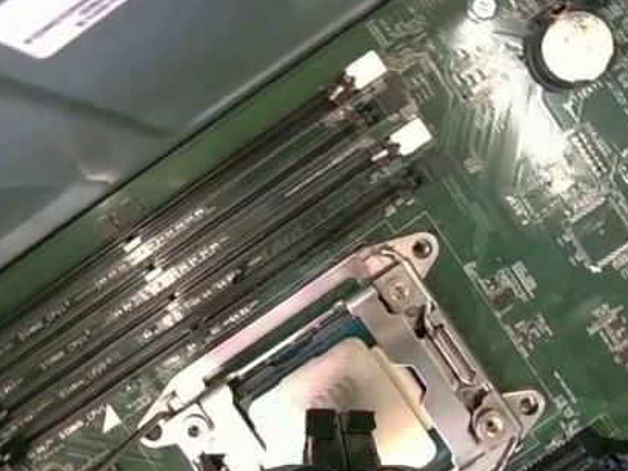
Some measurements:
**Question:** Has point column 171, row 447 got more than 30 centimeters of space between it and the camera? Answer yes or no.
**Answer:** no

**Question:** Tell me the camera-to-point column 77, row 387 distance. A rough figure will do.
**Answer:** 18 centimeters

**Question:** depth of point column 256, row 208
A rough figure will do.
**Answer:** 17 centimeters

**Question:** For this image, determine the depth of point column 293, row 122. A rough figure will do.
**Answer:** 17 centimeters

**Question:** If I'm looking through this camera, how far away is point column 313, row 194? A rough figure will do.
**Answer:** 17 centimeters

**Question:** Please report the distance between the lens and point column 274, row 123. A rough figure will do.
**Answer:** 17 centimeters

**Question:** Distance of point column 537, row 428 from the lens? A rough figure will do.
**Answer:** 18 centimeters

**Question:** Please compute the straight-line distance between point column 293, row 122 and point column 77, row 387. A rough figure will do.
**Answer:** 10 centimeters

